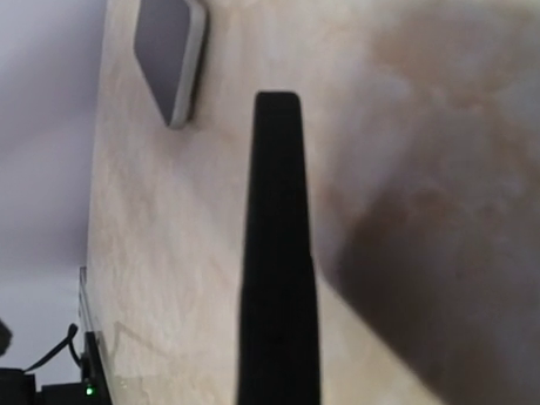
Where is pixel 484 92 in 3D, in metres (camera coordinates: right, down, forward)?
(0.048, -0.025, 0.130)

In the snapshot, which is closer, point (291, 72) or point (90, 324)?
point (291, 72)

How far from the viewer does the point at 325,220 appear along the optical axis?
19.4 centimetres

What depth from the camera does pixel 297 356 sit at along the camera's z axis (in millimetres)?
82

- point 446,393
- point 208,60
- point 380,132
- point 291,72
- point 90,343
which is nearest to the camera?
point 446,393

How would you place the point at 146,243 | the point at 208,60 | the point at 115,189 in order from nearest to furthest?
the point at 208,60
the point at 146,243
the point at 115,189

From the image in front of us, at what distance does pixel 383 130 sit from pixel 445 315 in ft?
0.178

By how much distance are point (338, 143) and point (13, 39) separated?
56.1cm

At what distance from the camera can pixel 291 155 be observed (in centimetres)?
12.4

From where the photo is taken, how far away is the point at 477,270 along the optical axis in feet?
0.432

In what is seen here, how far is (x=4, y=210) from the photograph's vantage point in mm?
720

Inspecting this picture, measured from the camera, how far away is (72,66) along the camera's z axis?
66.8 cm

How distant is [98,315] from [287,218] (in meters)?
0.598

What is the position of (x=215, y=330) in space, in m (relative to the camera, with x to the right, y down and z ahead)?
(-0.027, 0.064, 0.294)

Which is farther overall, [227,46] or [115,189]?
[115,189]

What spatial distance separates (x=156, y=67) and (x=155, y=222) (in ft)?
0.352

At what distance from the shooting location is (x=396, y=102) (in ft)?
0.523

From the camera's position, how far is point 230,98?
0.899 ft

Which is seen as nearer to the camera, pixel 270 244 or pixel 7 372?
pixel 270 244

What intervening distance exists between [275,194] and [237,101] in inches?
6.28

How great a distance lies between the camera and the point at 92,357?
0.659m

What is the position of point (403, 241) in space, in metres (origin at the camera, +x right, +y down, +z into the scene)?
(0.035, 0.010, 0.157)
